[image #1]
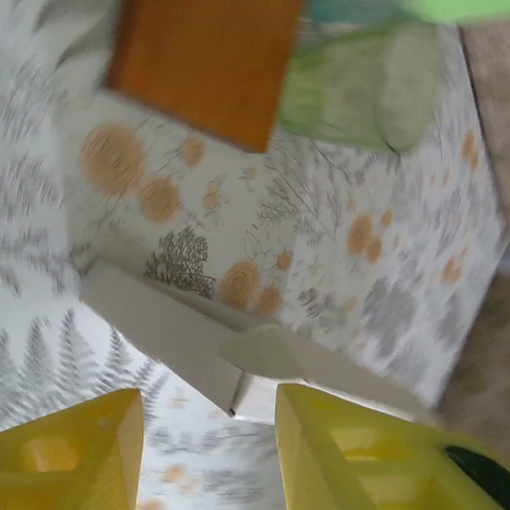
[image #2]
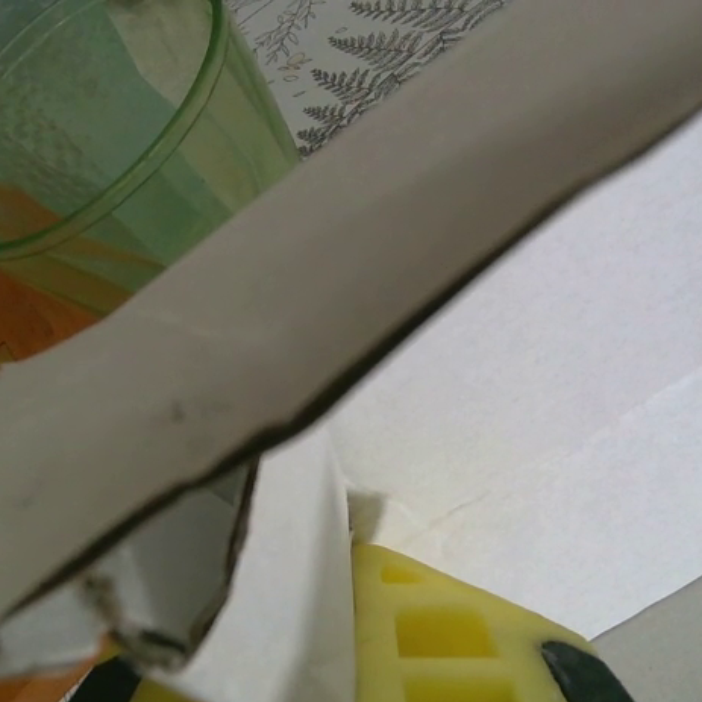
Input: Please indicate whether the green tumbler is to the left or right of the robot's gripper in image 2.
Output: Left.
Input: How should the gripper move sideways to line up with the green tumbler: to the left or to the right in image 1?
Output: Right.
